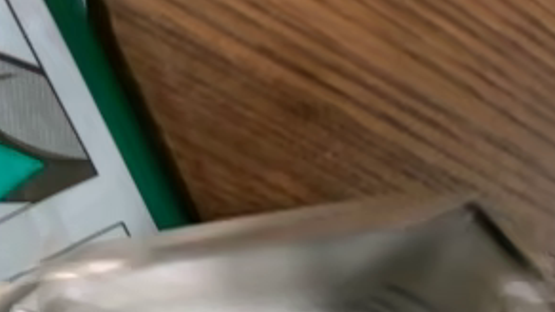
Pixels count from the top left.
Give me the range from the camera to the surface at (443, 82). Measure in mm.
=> 116mm
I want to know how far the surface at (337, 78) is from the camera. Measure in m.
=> 0.113m
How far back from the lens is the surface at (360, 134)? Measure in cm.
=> 11.7cm
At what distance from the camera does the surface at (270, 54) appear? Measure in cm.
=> 11.1cm
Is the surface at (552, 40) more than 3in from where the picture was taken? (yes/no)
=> Yes
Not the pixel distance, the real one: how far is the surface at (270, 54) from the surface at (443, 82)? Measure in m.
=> 0.033m
